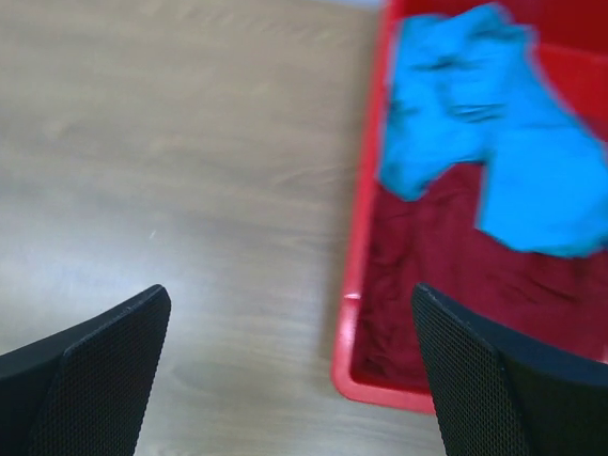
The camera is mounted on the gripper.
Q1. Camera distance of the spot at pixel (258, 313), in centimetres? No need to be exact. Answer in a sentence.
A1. The estimated depth of the spot at pixel (258, 313) from the camera is 39 cm.

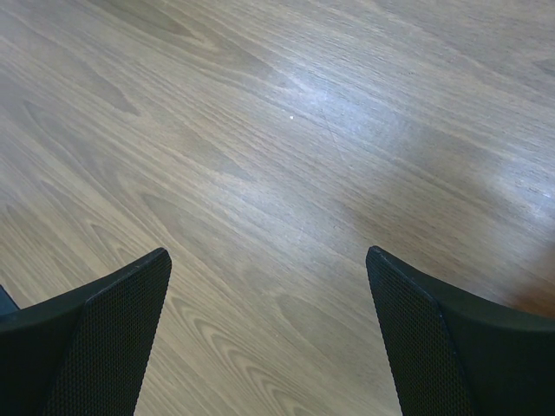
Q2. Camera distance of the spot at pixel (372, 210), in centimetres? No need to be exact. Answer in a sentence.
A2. The estimated depth of the spot at pixel (372, 210) from the camera is 22 cm.

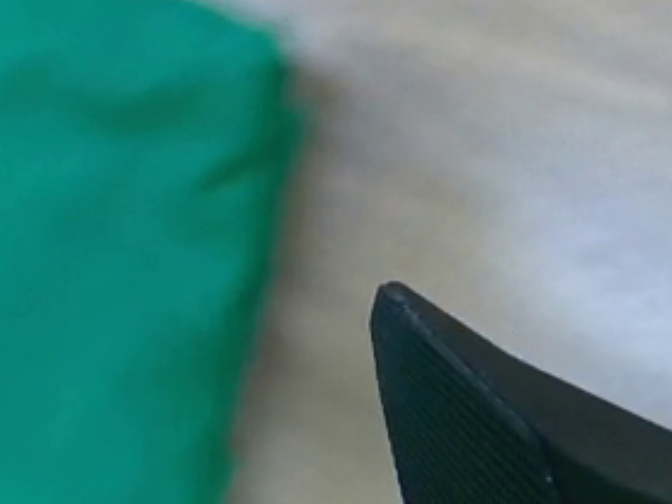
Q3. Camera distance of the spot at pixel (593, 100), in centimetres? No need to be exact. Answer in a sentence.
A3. The estimated depth of the spot at pixel (593, 100) from the camera is 26 cm.

